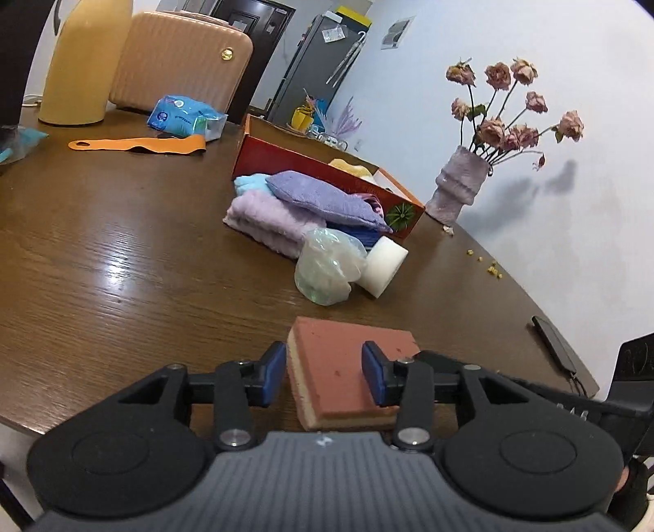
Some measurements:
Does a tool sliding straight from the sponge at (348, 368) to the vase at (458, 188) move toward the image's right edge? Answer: Yes.
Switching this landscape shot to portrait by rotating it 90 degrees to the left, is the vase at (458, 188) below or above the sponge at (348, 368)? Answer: Above.
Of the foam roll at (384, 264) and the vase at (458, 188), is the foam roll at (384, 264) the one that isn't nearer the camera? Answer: No.
